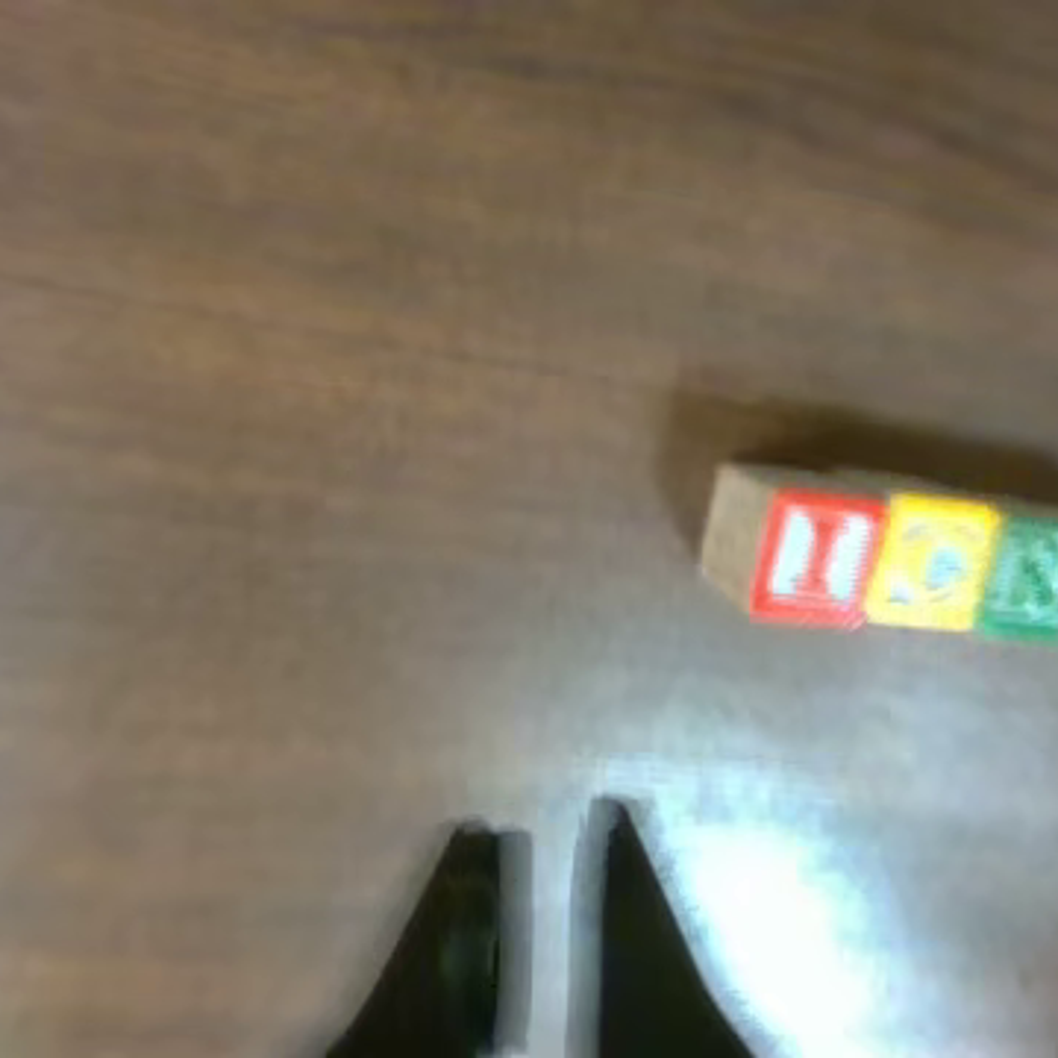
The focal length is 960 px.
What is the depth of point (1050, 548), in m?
0.23
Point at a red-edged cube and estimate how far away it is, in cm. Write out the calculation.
Location: (824, 524)
Endpoints: (803, 621), (830, 494)
Span in pixels = sqrt((830 - 803)^2 + (621 - 494)^2) = 130 px
Actual span: about 3.0 cm
Distance = focal length * actual span / span in pixels = 960 * 3.0 / 130 = 22.2 cm
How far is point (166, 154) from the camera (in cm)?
19.4
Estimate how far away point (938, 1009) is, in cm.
30.8
